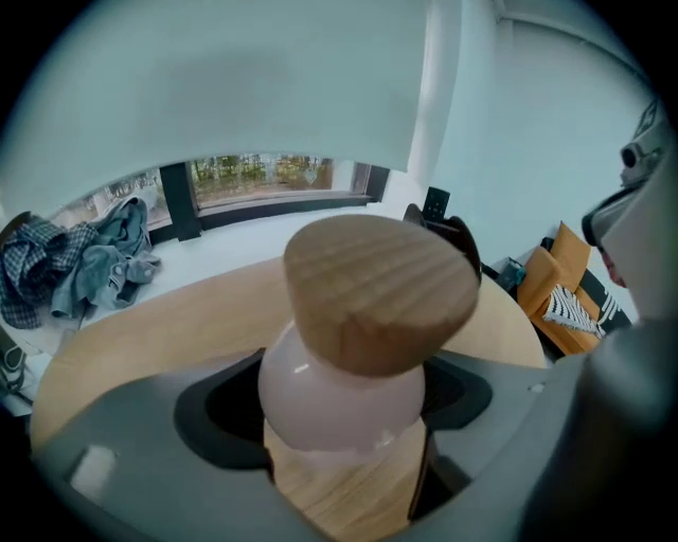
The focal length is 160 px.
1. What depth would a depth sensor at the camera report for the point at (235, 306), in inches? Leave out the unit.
7.7
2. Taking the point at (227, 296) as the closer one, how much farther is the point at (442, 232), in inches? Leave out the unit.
1.4
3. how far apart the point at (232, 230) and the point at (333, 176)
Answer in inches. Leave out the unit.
26.3
